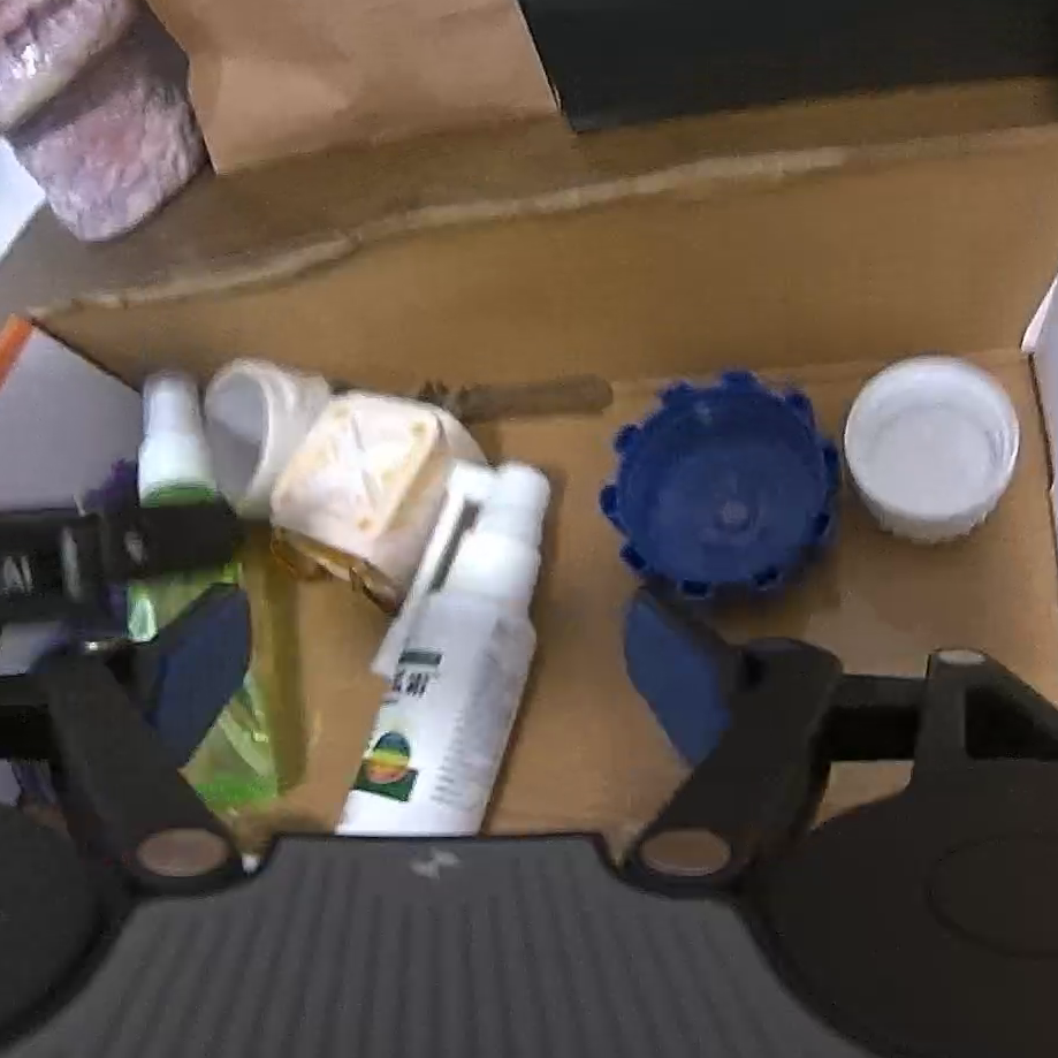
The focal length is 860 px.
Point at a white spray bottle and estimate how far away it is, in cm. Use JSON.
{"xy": [459, 675], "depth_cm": 17.5}
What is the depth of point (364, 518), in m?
0.203
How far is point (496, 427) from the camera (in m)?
0.246
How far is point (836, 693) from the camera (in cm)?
8.3
